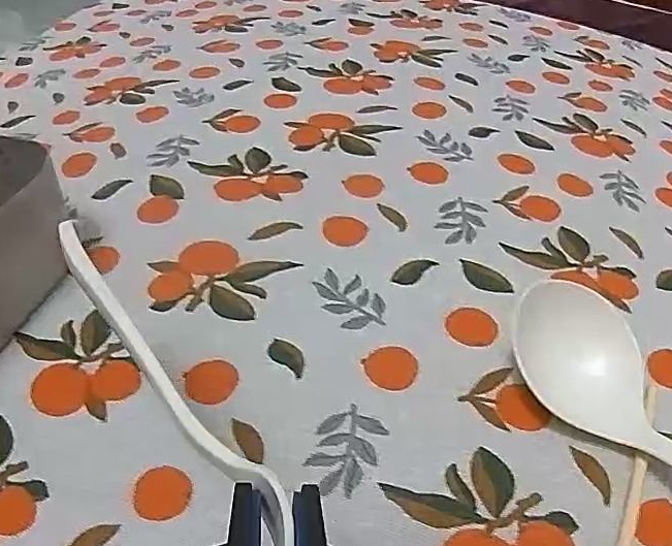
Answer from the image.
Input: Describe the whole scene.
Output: A table is covered with a pale cloth printed with oranges, green leaves and grey sprigs. A dark gripper at the bottom holds a slim white utensil that reaches toward a grey object at the left edge. A white spoon and a thin tan stick lie on the right.
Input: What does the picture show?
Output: A gripper holds a thin white utensil over a tablecloth printed with oranges and leaves, with a white spoon to the right.
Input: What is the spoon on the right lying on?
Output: It is lying on the patterned tablecloth, next to a thin tan stick.
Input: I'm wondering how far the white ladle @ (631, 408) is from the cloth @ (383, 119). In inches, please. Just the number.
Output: 9.2
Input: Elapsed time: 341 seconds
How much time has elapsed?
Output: 341 seconds
